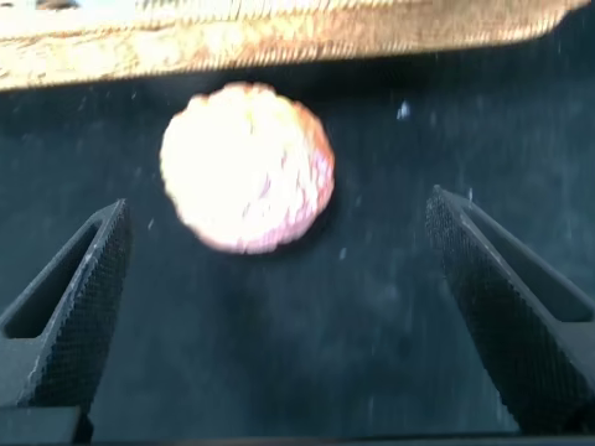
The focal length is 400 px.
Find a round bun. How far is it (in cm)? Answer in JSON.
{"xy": [247, 167], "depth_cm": 15.8}
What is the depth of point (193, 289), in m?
0.212
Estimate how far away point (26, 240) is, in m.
0.211
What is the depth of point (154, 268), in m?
0.211
